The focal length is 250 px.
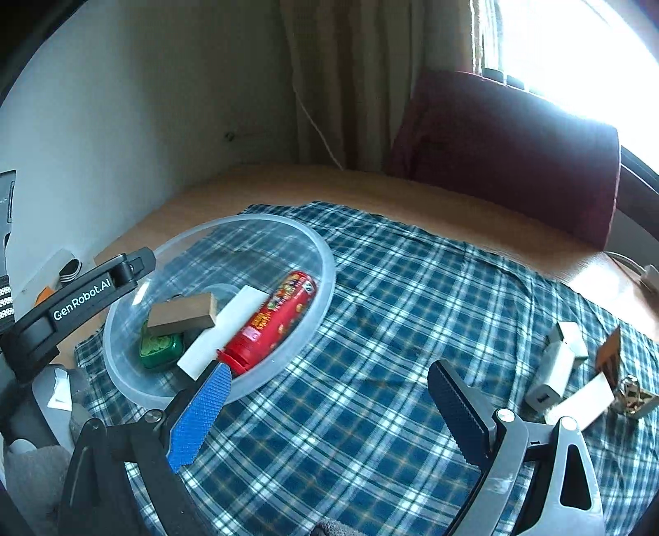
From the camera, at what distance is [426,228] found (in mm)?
291

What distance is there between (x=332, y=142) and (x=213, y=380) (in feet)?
2.275

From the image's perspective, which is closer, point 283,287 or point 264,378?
point 264,378

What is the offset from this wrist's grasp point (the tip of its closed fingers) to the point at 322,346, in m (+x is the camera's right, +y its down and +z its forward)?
(-0.008, 0.006, 0.055)

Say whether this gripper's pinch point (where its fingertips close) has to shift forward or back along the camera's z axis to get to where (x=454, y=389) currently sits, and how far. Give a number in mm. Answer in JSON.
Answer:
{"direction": "back", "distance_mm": 47}

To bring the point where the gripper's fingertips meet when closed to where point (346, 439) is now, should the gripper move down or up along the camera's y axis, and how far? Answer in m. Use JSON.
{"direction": "down", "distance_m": 0.054}

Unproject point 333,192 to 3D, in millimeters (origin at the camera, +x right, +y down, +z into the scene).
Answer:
(4, -152, 382)

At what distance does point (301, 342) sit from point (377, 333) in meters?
0.065

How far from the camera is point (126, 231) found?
0.407 m

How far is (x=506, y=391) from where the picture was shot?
13.7 centimetres

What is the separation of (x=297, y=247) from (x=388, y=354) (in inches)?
6.25

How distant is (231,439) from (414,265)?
0.218m

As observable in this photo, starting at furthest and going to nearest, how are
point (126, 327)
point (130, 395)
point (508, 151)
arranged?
point (508, 151) > point (126, 327) > point (130, 395)

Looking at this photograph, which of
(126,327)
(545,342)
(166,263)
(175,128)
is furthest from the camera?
(175,128)

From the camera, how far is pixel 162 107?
35.9 cm

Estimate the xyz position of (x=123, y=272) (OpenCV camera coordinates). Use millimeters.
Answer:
(-100, -8, 92)

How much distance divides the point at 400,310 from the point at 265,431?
138 mm

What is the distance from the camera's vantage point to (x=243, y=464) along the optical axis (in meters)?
0.122

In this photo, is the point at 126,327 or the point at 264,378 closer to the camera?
the point at 264,378

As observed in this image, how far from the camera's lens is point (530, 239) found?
271 mm

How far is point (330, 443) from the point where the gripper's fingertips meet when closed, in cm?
5.7

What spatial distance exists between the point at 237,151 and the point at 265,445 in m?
0.676

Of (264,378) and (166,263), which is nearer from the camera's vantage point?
(264,378)

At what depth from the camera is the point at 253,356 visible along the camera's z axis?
0.150 m

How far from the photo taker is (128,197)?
1.295ft

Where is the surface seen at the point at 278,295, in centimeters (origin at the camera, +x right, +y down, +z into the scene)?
(-3.7, 0.5, 17.8)

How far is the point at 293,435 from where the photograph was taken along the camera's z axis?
0.137 metres
